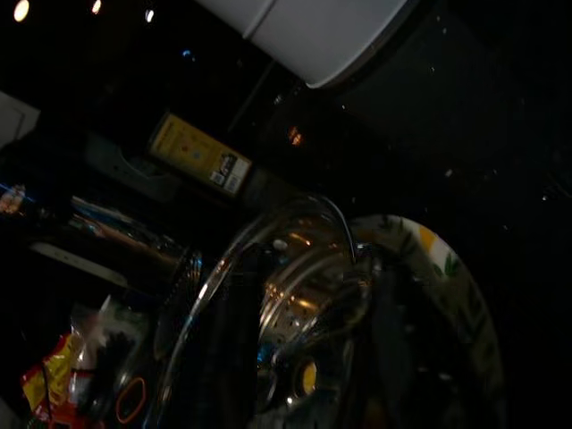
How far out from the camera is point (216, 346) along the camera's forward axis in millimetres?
71

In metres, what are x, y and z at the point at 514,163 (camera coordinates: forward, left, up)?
(0.152, -0.094, 0.021)

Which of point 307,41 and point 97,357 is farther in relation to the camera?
point 97,357

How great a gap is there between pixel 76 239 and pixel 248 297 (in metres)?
0.394

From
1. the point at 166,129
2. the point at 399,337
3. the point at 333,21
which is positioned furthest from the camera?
the point at 166,129

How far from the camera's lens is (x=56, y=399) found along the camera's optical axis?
1.782 feet

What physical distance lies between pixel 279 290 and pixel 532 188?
128 millimetres

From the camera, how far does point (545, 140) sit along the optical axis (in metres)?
0.144

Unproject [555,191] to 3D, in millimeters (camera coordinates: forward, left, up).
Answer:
(132, -97, 8)

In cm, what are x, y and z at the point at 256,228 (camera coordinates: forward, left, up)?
(21.7, 1.9, -0.9)

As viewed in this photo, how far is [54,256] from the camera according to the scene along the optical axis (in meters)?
0.408

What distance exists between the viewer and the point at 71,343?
0.568 m

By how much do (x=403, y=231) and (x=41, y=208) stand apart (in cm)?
37.9

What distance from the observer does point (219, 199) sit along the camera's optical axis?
1.664 feet

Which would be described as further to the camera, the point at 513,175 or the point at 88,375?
the point at 88,375

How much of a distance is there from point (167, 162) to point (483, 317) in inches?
17.98

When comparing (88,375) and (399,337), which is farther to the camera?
(88,375)

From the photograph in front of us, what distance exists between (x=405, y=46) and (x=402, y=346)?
0.903 feet

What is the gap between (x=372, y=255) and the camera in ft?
0.320

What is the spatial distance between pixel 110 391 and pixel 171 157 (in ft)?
1.115

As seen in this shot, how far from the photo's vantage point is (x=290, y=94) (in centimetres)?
49.5

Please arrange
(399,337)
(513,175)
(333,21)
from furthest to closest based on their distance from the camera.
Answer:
(333,21), (513,175), (399,337)

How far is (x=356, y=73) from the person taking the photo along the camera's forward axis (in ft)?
1.111
